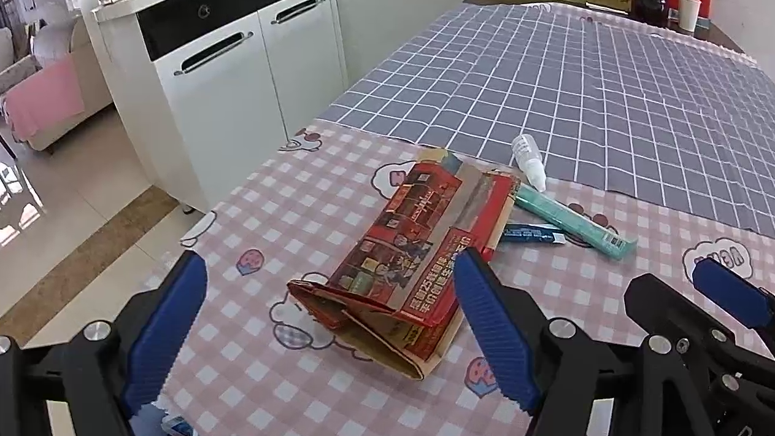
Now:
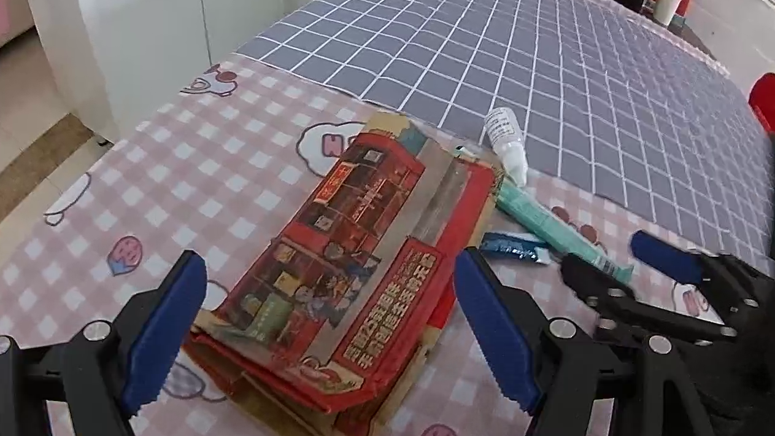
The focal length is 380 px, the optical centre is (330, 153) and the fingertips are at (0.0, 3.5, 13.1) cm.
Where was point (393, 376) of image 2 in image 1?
[444, 317]
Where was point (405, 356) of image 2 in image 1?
[451, 307]
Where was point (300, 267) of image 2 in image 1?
[379, 253]
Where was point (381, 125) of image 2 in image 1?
[428, 157]
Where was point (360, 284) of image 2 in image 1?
[419, 259]
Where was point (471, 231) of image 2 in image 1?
[496, 220]
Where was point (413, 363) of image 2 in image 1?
[459, 313]
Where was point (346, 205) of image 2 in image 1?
[407, 210]
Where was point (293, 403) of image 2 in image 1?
[378, 328]
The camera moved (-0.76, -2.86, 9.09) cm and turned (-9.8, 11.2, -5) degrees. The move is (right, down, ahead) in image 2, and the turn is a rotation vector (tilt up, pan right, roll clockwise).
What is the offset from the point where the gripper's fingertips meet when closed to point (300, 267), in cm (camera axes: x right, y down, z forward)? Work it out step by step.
In image 1: (379, 253)
Lens distortion: small
Corrected for the turn = (379, 253) rotated by (9.8, -11.2, 5) degrees = (298, 186)
Shift in y = 186 - 267 = -81 px
Pixels from centre = 186 - 153 = 33 px
Depth = (focal length * move down - pixels from centre * move ahead) / shift = (380 * (-2.86) - 33 * 9.09) / (-81) = (-1086.8 - 299.97) / (-81) = -1386.77 / (-81) = 17.1 cm
Right of the camera = (x - centre x) * depth / focal length = (300 - 330) * 17.1 / 380 = -1.4 cm
Down from the camera = (y - centre y) * depth / focal length = (267 - 153) * 17.1 / 380 = 5.1 cm
From the fingertips = (right, down, depth) - fingertips = (-1.4, 5.1, 17.1) - (0.0, 3.5, 13.1) = (-1.4, 1.6, 4.0) cm
Is that point where the fingertips would close? no
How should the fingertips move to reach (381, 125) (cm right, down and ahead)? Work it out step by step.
In image 1: (428, 157)
Lens distortion: small
Corrected for the turn = (428, 157) rotated by (9.8, -11.2, 5) degrees = (354, 97)
Shift in y = 97 - 125 = -28 px
Pixels from centre = 97 - 153 = -56 px
Depth = (focal length * move down - pixels from centre * move ahead) / shift = (380 * (-2.86) - (-56) * 9.09) / (-28) = (-1086.8 - (-509.04)) / (-28) = -577.76 / (-28) = 20.6 cm
Right of the camera = (x - centre x) * depth / focal length = (381 - 330) * 20.6 / 380 = 2.8 cm
Down from the camera = (y - centre y) * depth / focal length = (125 - 153) * 20.6 / 380 = -1.5 cm
From the fingertips = (right, down, depth) - fingertips = (2.8, -1.5, 20.6) - (0.0, 3.5, 13.1) = (2.8, -5.0, 7.5) cm
Is that point where the fingertips would close? no
